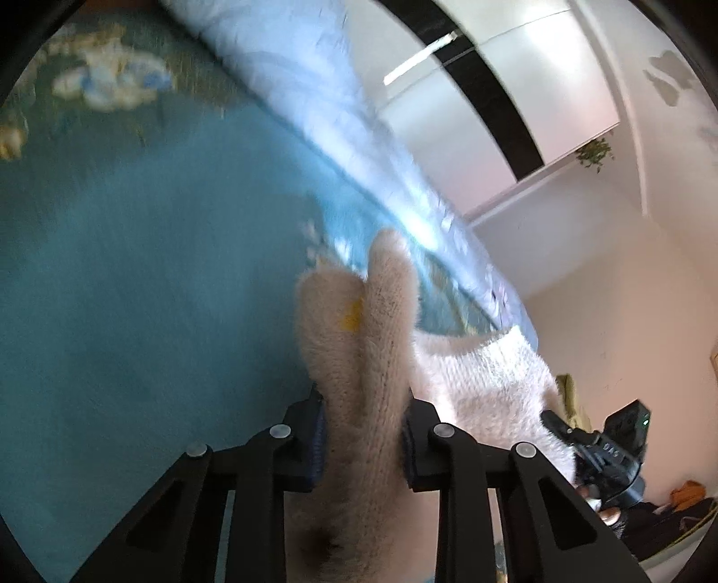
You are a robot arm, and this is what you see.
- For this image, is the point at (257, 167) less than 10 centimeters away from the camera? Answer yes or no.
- no
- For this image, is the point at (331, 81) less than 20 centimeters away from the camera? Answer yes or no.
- no
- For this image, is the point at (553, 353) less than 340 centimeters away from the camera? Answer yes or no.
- yes
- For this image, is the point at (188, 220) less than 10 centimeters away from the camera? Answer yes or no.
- no
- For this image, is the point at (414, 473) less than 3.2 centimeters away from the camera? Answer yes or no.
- no
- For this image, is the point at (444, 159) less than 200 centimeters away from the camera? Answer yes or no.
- yes
